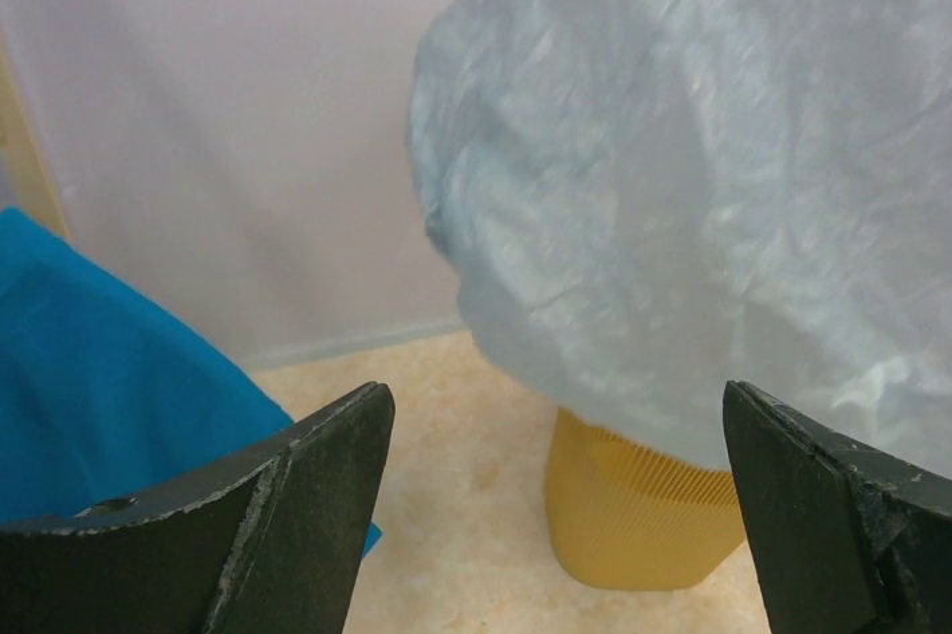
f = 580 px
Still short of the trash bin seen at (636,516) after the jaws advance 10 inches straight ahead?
No.
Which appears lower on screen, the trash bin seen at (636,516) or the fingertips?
The trash bin seen at (636,516).
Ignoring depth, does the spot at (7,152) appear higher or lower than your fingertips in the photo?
Higher.
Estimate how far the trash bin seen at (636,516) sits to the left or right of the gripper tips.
2.8 inches to the right.
